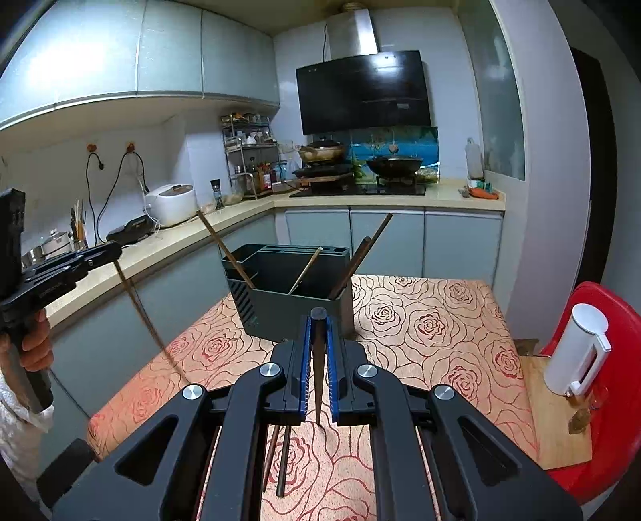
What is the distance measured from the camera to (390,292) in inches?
21.44

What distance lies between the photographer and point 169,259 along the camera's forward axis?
780mm

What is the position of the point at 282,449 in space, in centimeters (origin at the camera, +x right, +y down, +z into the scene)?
(-4.4, 22.7, 23.5)

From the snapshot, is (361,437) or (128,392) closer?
(361,437)

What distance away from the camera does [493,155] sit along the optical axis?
0.983 metres

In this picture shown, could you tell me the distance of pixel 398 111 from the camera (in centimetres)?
122.4

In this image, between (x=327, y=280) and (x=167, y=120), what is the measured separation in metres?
1.517

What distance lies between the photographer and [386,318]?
1.510 ft

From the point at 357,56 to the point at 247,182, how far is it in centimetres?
110.3

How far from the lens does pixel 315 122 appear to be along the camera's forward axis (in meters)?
1.450

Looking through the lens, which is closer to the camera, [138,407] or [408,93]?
[138,407]

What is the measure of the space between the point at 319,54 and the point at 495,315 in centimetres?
186.4

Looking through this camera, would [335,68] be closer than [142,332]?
No

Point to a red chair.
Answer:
(613, 433)

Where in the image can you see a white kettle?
(577,348)

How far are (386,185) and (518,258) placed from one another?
85.3 cm

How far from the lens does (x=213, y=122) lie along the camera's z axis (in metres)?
1.287

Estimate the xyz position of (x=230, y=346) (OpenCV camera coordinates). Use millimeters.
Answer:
(-168, 160, 431)

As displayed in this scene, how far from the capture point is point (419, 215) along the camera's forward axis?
3.416ft

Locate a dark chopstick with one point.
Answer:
[318,376]
